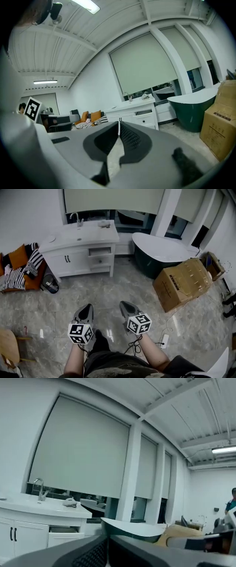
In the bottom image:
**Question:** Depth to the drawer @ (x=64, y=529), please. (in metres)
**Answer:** 0.825 metres

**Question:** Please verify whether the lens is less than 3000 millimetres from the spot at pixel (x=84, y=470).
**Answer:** Yep

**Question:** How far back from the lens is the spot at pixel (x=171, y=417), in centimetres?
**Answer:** 224.8 centimetres

